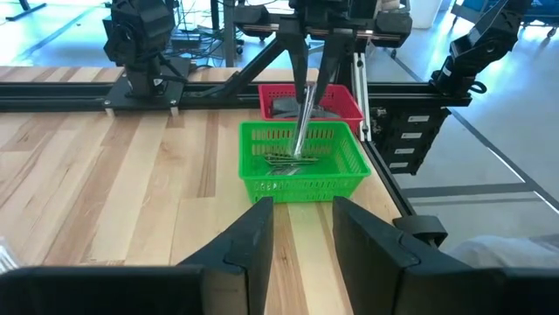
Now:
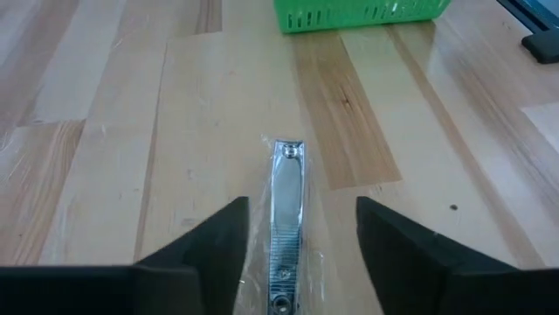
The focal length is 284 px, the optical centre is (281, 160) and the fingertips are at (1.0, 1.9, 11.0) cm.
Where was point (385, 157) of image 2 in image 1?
[301, 301]
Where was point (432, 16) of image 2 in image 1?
[345, 195]
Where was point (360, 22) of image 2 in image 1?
[299, 200]
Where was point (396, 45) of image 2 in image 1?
[320, 216]
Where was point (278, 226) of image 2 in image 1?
out of view
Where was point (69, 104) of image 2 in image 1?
[114, 246]
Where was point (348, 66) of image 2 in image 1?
[289, 232]
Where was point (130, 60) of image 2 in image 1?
[154, 215]
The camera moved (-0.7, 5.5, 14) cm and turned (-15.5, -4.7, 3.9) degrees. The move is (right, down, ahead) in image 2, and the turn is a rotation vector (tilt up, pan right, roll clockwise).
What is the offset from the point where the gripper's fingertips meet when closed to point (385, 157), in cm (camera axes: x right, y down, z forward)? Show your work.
In image 1: (301, 301)
Lens distortion: small
Corrected for the turn = (301, 301) rotated by (15.5, 4.7, -3.9) degrees = (328, 213)
Parallax in x = 328 - 385 = -57 px
Pixels from centre = 328 - 281 = 47 px
Depth = (focal length * move right - pixels from centre * move ahead) / parallax = (284 * (-0.7) - 47 * 14) / (-57) = (-198.8 - 658) / (-57) = -856.8 / (-57) = 15.0 cm
Right of the camera = (x - centre x) * depth / focal length = (385 - 281) * 15.0 / 284 = 5.5 cm
Down from the camera = (y - centre y) * depth / focal length = (157 - 160) * 15.0 / 284 = -0.2 cm
Offset = (right, down, depth) - fingertips = (5.5, -0.2, 15.0) - (1.0, 1.9, 11.0) = (4.5, -2.1, 4.0) cm
Would closing now pinch that exact spot? no
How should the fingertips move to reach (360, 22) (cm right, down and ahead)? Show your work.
In image 1: (299, 200)
Lens distortion: small
Corrected for the turn = (299, 200) rotated by (15.5, 4.7, -3.9) degrees = (323, 121)
Parallax in y = 121 - 22 = 99 px
Pixels from centre = 121 - 160 = -39 px
Depth = (focal length * move down - pixels from centre * move ahead) / parallax = (284 * 5.5 - (-39) * 14) / 99 = (1562 - (-546)) / 99 = 2108 / 99 = 21.3 cm
Right of the camera = (x - centre x) * depth / focal length = (360 - 281) * 21.3 / 284 = 5.9 cm
Down from the camera = (y - centre y) * depth / focal length = (22 - 160) * 21.3 / 284 = -10.3 cm
Offset = (right, down, depth) - fingertips = (5.9, -10.3, 21.3) - (1.0, 1.9, 11.0) = (4.9, -12.2, 10.3) cm
Would closing now pinch that exact spot? no
